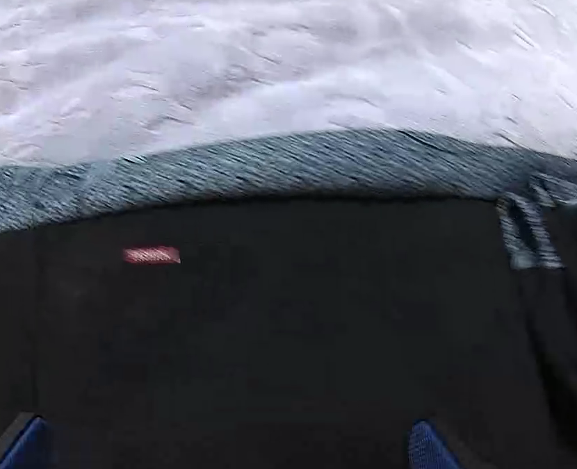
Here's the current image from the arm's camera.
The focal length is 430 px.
What's the distance to the small red label near (151, 256) from the camera position (mm)? Roughly is fine.
195 mm

How far away from the viewer does the black pants near (260, 374) sit (mm)? Roughly is fine.
181 mm

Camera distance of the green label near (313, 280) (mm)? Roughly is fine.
Green label not visible

